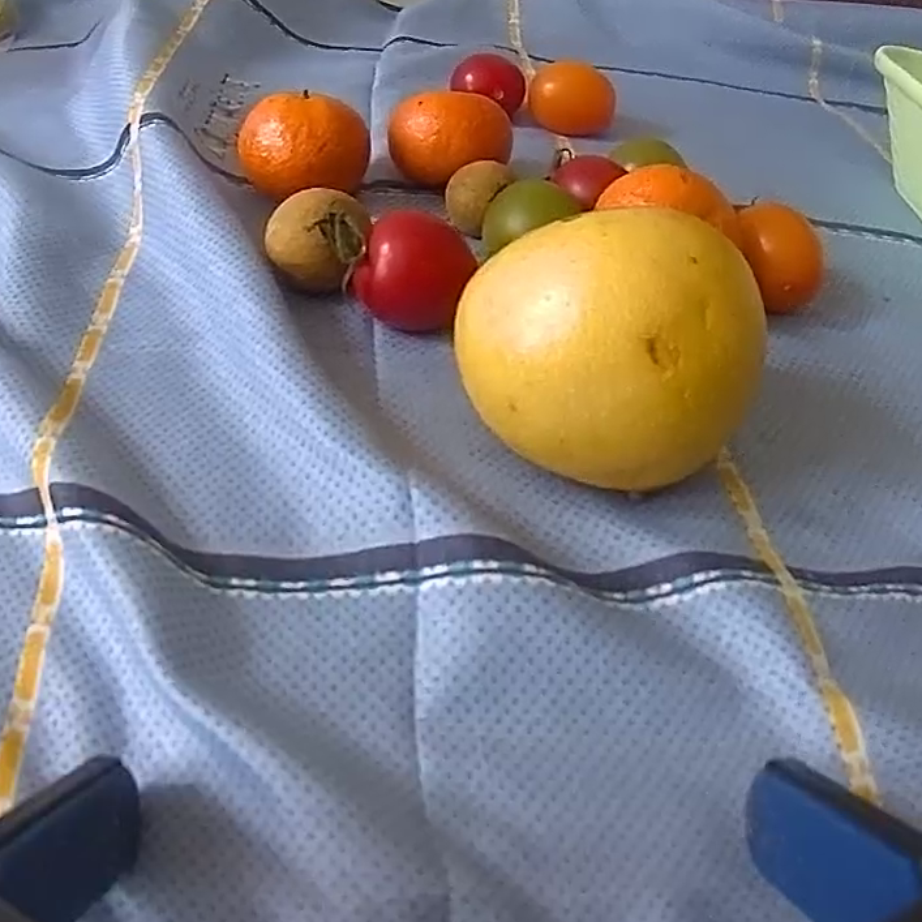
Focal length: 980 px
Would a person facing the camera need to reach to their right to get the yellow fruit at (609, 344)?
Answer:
no
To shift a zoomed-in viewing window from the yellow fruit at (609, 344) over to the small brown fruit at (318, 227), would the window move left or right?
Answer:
left
